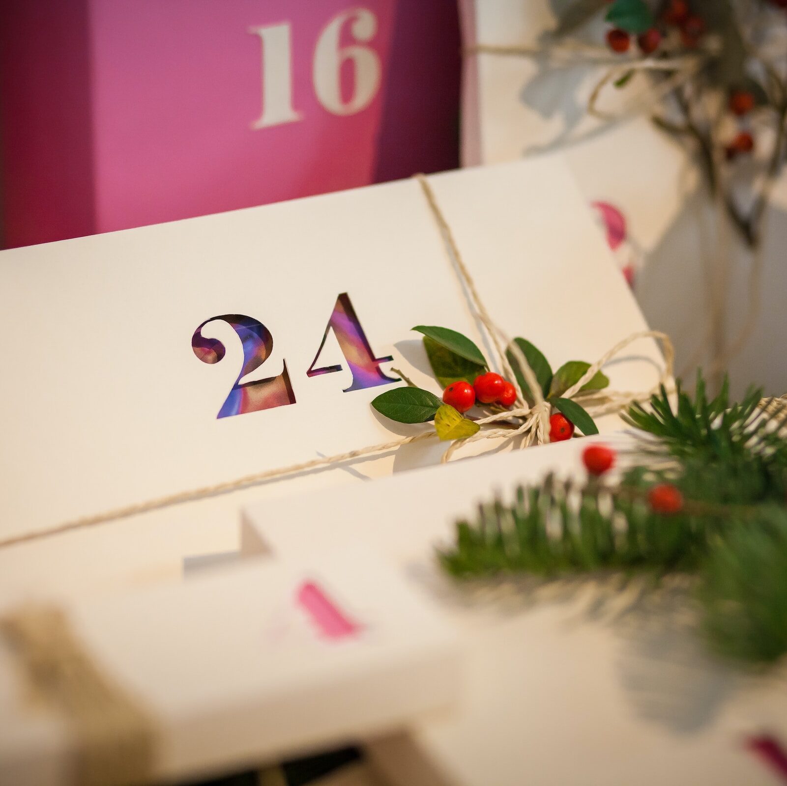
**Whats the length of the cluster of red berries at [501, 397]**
Roughly 4.0 cm

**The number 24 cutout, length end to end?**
Roughly 5.9 cm

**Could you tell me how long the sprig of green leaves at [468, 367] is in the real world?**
Roughly 7.5 cm

